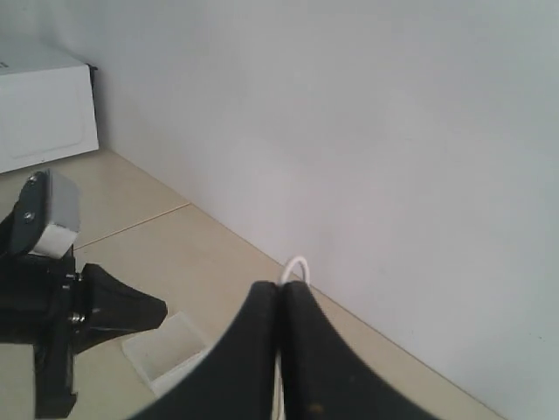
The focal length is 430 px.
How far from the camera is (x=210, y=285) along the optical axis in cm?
83.3

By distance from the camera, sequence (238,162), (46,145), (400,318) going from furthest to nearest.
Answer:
(46,145)
(238,162)
(400,318)

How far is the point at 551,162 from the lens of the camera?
0.489 m

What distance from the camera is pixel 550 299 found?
54.1cm

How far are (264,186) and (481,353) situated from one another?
1.519 feet

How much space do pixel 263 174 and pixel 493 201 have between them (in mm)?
425

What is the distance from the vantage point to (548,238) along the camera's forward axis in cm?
51.9

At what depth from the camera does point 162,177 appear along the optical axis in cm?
113.2

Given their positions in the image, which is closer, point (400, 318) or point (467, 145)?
point (467, 145)

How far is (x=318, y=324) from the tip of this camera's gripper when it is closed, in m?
0.030

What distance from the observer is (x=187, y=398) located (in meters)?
0.065

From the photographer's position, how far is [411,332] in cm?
71.4

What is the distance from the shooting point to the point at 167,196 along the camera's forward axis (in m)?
1.093

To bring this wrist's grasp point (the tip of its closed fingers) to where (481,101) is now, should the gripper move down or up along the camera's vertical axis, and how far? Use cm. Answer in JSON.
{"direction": "up", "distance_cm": 14.2}

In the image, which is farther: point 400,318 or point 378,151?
point 400,318

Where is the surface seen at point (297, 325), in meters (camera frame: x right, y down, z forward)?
(0.004, 0.028, 0.091)

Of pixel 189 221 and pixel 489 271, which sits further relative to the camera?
pixel 189 221

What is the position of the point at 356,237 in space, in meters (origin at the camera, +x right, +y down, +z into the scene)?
(0.133, 0.076, 0.728)

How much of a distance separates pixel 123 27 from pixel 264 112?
47.5 cm

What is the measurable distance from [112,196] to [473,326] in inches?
33.23

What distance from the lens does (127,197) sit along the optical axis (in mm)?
1074

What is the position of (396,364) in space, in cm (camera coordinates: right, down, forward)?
(19.3, 28.1, 71.2)

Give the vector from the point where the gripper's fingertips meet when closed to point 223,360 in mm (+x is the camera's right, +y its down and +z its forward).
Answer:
(-11, -4, -42)

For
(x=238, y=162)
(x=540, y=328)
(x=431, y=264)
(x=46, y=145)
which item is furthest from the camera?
(x=46, y=145)

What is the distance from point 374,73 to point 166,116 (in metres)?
0.574

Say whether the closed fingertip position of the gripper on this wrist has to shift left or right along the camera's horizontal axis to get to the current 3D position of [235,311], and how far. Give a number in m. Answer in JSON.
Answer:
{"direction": "left", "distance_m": 0.079}

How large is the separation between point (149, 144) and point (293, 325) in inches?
42.95
